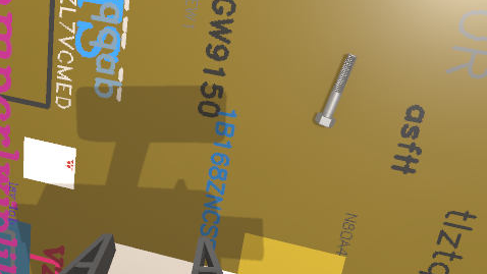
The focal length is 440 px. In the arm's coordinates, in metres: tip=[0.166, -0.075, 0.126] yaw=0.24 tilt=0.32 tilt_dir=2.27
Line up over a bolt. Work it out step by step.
Bolt: pixel (336, 94)
Where the gripper would land: (240, 136)
Gap right in the image ≈ 0.045 m
Gap up in the image ≈ 0.024 m
Image right, in the arm's axes = (cos(yaw), sin(yaw)) = (cos(0.24), sin(0.24)) = (0.971, 0.238)
Image up, in the arm's axes = (-sin(yaw), cos(yaw)) = (-0.238, 0.971)
Move = gap right * image right + gap up * image up = 0.045 * (0.971, 0.238) + 0.024 * (-0.238, 0.971) = (0.038, 0.034) m
Goal = tip + move = (0.166, -0.075) + (0.038, 0.034) = (0.204, -0.041) m
Length of the move = sqrt(0.038^2 + 0.034^2) = 0.051 m
Lined up to begin with (within 0.02 m)? 0.051 >= 0.02, so no
